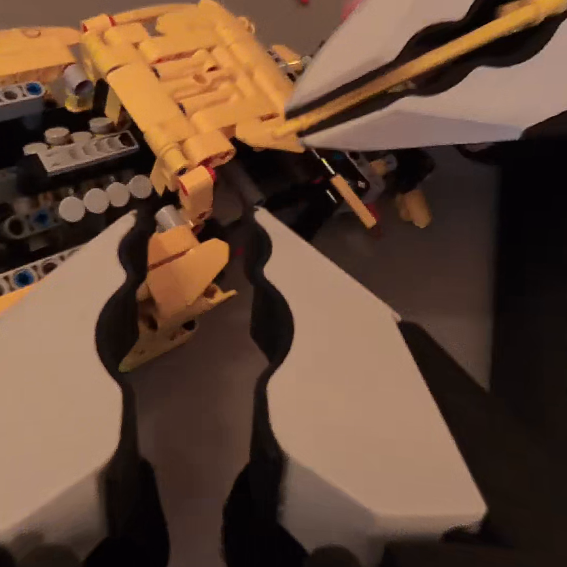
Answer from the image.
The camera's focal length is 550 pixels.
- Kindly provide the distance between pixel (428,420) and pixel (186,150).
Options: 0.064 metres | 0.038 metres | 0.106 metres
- 0.106 metres
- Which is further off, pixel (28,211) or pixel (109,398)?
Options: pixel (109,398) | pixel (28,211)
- pixel (28,211)
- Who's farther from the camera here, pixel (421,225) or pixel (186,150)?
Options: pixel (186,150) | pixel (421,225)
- pixel (421,225)
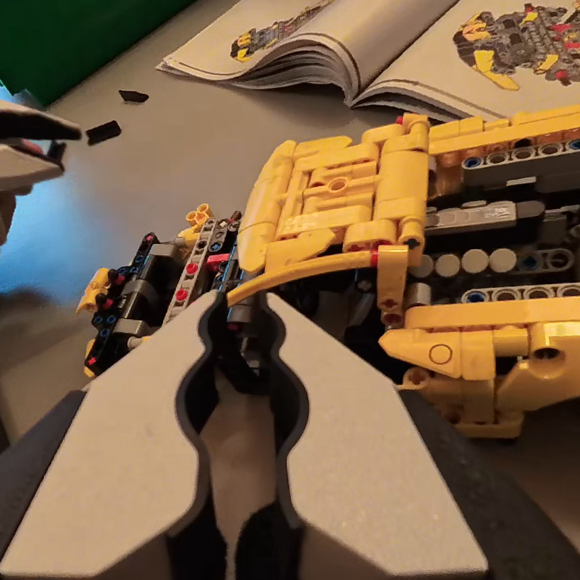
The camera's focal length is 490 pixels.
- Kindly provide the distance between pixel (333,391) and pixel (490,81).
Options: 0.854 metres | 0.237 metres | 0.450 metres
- 0.237 metres
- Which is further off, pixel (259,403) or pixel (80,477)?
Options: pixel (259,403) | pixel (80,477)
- pixel (259,403)
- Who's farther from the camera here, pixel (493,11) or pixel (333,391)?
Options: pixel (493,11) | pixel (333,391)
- pixel (493,11)
